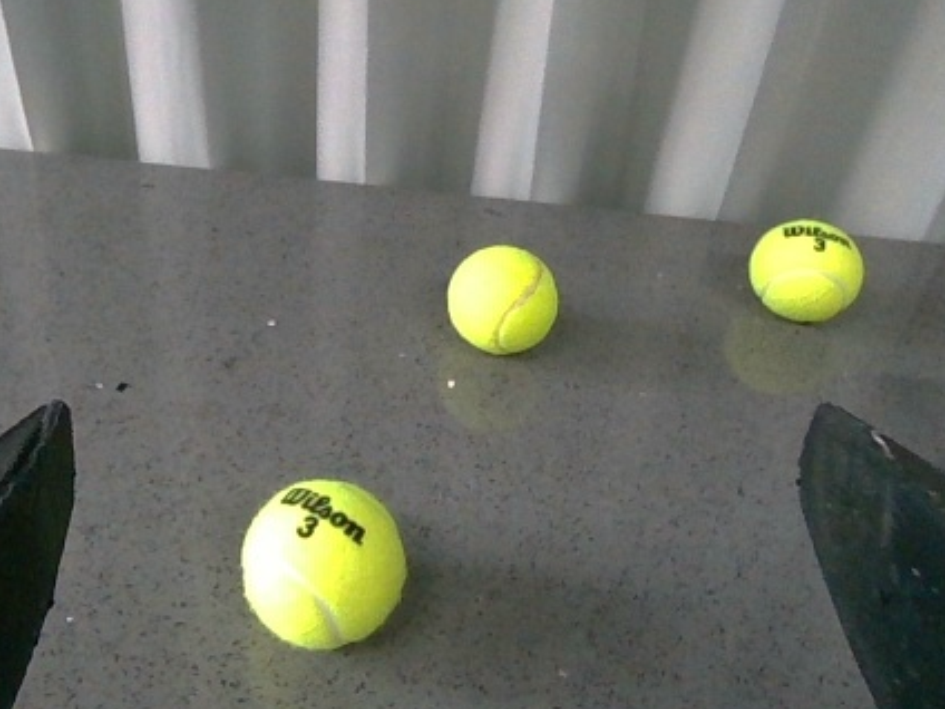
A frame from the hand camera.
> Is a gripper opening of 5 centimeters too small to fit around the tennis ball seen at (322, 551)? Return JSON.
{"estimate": true}
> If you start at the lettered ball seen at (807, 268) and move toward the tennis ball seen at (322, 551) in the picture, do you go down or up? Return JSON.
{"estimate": "down"}
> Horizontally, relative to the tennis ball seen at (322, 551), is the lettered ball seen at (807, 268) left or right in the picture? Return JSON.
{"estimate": "right"}
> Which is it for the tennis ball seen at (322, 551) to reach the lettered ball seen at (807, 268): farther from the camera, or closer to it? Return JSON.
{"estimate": "farther"}
